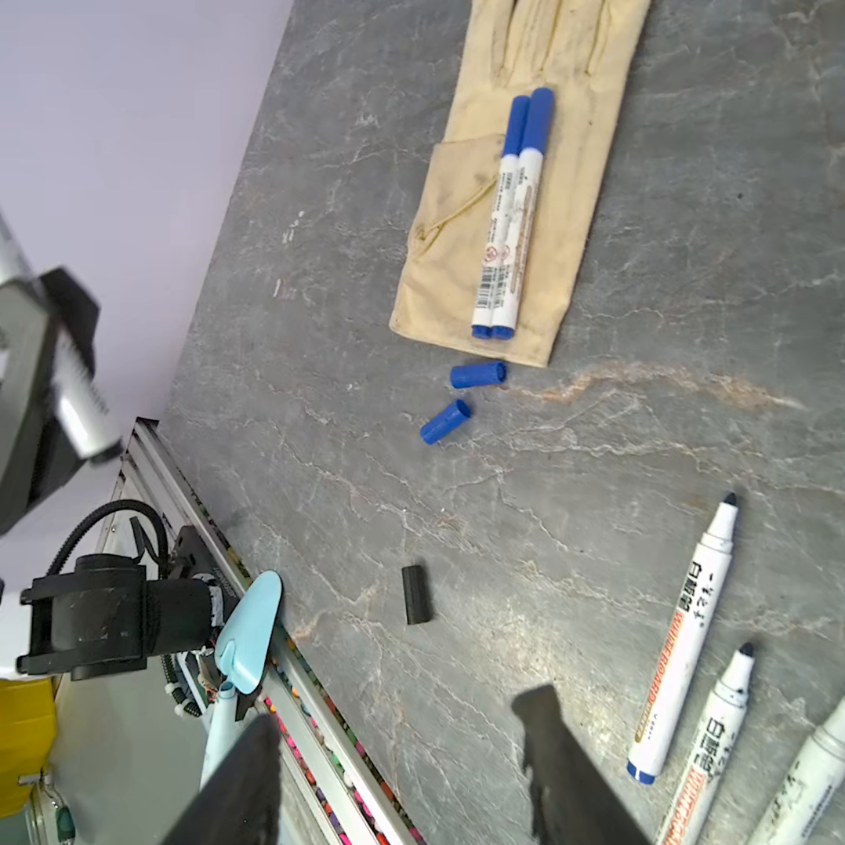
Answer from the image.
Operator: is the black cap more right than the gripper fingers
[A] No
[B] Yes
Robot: B
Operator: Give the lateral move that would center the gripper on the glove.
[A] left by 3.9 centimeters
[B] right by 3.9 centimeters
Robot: B
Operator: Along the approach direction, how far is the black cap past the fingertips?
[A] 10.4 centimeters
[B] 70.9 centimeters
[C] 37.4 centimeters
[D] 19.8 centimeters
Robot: D
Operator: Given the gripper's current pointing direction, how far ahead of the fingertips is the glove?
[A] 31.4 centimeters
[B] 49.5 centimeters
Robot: A
